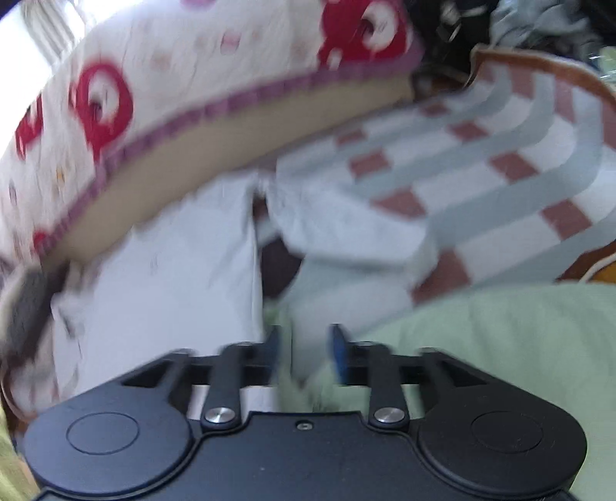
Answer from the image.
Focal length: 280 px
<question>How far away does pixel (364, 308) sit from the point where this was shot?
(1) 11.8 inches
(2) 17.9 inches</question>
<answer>1</answer>
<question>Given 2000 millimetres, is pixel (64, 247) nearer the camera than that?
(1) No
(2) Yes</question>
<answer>2</answer>
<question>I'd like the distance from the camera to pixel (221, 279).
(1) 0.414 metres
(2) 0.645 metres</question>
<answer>1</answer>
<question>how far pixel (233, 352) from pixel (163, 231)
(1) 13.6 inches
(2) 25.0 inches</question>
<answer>2</answer>
